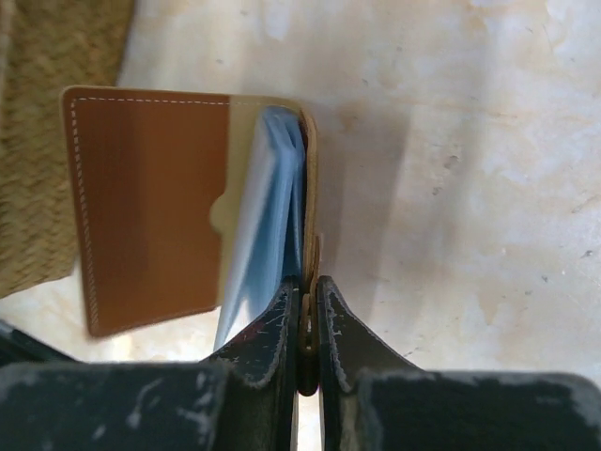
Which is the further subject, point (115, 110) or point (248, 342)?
point (115, 110)

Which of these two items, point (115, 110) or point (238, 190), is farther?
point (238, 190)

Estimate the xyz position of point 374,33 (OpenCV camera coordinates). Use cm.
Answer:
(3.1, -8.0, 16.7)

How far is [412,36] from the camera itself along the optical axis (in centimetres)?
16.0

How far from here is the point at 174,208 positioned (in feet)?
0.527

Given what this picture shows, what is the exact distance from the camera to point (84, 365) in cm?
3.5

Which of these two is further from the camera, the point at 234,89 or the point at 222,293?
the point at 234,89

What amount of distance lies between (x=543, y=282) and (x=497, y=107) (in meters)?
0.071

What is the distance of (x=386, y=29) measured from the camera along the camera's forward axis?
16.5 cm

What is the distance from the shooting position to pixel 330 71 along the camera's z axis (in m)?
0.180

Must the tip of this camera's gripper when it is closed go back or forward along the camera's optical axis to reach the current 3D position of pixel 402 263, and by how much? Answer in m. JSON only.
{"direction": "forward", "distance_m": 0.033}

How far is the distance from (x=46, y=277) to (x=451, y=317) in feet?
0.847

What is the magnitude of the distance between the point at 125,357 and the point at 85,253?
17.0 cm

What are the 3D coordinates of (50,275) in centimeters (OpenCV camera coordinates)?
(-16.8, 3.4, 28.0)

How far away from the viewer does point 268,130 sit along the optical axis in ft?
0.454

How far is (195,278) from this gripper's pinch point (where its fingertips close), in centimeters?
5.5

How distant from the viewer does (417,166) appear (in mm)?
170

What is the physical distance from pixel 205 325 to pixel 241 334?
0.555ft

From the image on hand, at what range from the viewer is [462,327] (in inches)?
6.86

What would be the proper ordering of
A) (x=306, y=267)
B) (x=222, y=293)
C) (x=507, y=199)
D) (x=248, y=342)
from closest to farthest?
(x=248, y=342), (x=306, y=267), (x=507, y=199), (x=222, y=293)

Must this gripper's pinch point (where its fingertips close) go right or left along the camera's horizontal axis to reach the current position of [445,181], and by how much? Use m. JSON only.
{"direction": "right", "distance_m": 0.056}

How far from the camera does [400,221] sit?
0.178 meters

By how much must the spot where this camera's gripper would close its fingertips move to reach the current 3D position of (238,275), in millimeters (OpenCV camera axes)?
(-28, -2, 9)

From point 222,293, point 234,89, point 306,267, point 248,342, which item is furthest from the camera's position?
point 234,89

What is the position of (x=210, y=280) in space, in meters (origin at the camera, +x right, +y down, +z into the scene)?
(-0.039, 0.024, 0.178)

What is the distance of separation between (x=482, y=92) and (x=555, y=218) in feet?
0.183
